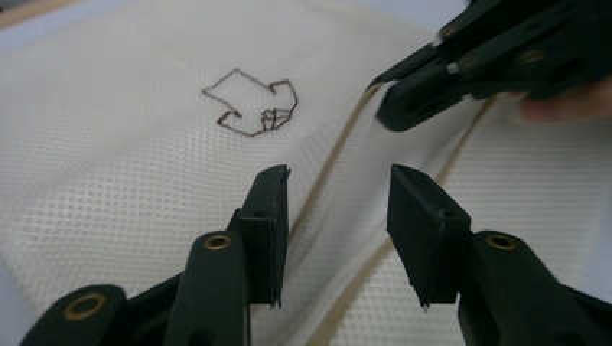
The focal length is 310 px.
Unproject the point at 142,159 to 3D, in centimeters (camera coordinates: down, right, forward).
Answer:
(-0.8, -9.4, 18.0)

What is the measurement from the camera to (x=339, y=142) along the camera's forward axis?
183 millimetres

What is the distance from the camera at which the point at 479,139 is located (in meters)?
0.19

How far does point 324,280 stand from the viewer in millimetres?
140

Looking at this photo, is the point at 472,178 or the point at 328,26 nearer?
the point at 472,178

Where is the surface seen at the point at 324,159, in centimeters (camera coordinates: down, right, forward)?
(-0.8, 1.1, 18.1)

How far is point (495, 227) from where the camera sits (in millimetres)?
155

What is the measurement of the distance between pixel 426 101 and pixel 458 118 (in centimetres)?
7.4

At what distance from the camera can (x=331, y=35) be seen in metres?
0.26

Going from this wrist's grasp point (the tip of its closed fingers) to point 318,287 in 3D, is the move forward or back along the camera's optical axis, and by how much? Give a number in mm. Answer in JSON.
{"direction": "forward", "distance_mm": 26}

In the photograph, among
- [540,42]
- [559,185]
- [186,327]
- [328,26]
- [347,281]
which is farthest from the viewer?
[328,26]

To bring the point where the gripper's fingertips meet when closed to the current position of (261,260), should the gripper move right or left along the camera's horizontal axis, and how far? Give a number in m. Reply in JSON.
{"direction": "left", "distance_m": 0.021}

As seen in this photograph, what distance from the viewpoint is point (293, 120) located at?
201 millimetres

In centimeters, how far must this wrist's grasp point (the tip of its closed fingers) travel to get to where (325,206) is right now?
5.0

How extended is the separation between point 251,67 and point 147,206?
0.13m

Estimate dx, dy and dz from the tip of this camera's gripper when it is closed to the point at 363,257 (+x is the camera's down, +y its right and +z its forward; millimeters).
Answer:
(33, 17, 34)

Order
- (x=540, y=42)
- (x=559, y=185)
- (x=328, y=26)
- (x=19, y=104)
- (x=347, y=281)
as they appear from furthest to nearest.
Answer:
(x=328, y=26) → (x=19, y=104) → (x=559, y=185) → (x=347, y=281) → (x=540, y=42)

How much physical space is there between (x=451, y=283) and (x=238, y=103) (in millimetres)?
174

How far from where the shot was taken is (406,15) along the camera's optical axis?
0.28 meters

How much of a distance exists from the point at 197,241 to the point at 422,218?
2.18 inches

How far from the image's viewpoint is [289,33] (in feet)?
0.86

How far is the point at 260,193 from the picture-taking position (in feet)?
0.28

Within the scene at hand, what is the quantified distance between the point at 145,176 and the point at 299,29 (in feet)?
0.58

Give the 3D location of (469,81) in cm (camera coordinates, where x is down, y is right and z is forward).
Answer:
(-3.7, 6.7, 12.5)

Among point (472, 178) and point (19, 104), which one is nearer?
point (472, 178)

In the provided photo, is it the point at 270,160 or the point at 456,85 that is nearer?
the point at 456,85

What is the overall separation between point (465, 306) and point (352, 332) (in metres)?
0.07
